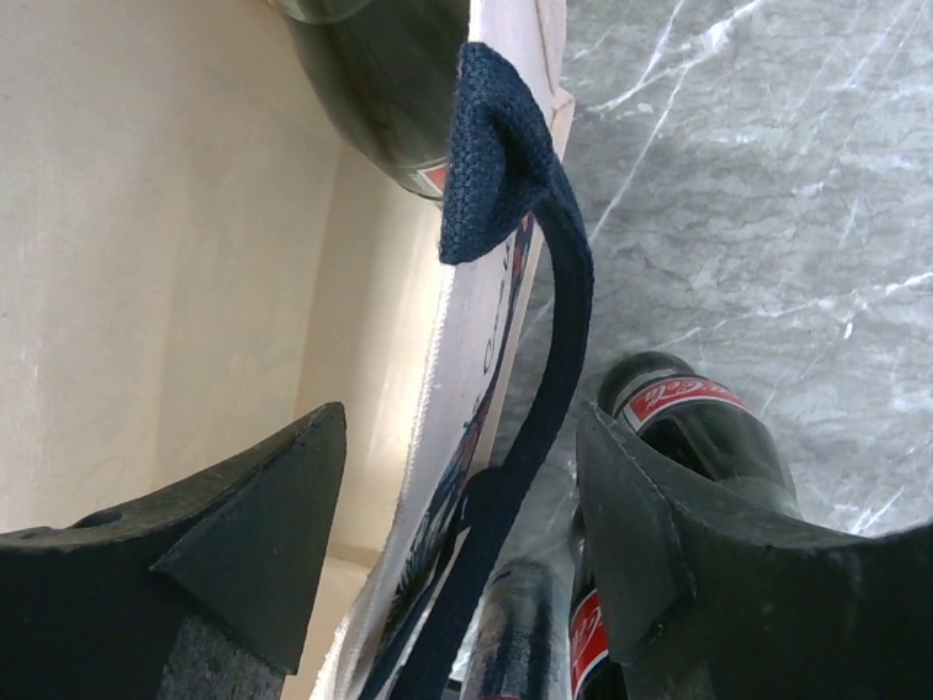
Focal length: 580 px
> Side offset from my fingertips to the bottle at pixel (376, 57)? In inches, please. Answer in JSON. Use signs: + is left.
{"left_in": 0.8}
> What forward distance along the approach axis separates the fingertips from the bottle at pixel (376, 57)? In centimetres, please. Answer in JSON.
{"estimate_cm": 6.0}
